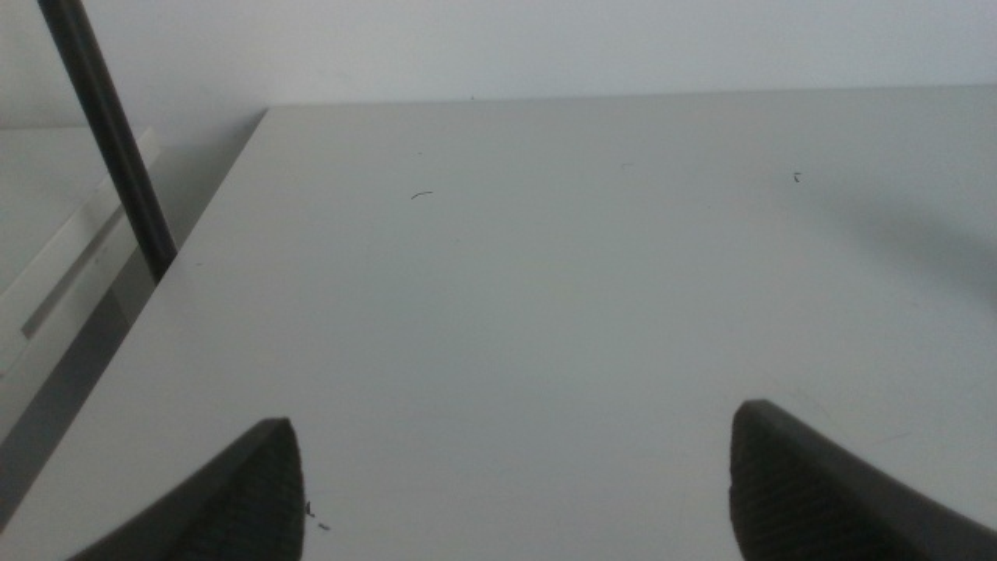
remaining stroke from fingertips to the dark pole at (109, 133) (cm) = 29.8
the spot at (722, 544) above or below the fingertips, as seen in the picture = below
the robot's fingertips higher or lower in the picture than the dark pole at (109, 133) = lower
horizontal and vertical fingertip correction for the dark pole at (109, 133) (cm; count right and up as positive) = [-21.8, +0.2]
